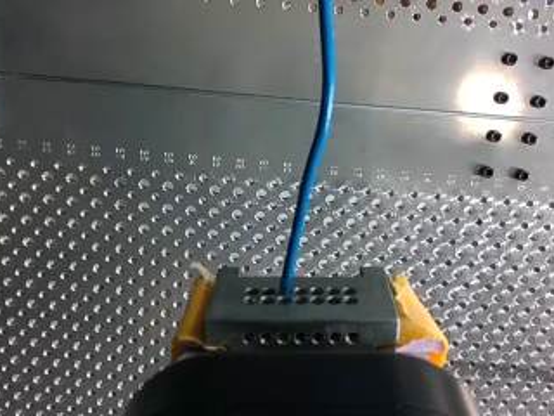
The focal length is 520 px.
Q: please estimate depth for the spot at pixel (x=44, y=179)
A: about 448 mm
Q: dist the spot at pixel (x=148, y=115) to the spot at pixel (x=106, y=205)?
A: about 87 mm
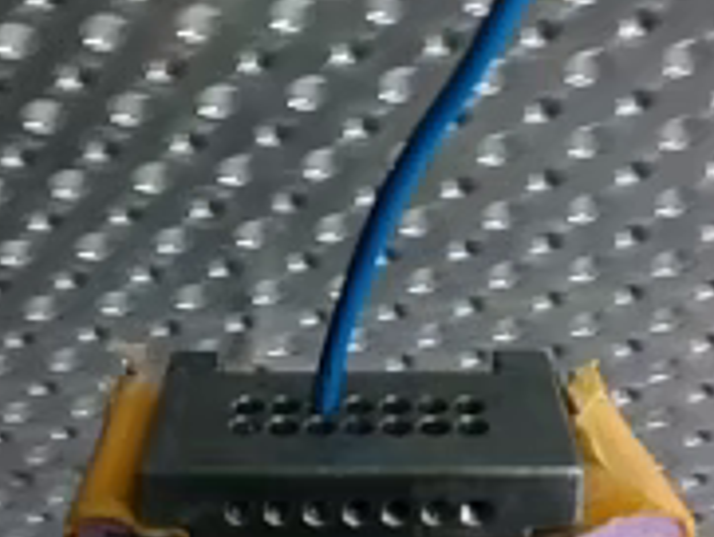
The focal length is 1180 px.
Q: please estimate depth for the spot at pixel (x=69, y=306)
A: about 307 mm
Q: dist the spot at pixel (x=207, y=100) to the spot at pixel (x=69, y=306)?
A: about 78 mm
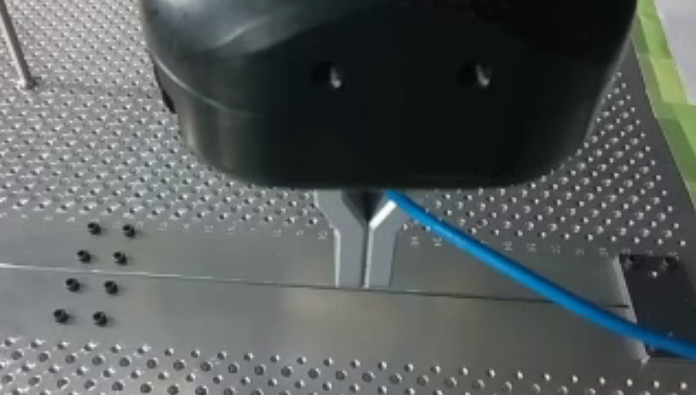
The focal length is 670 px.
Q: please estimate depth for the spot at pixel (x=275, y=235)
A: about 574 mm
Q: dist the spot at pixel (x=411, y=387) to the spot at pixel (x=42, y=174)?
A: about 387 mm
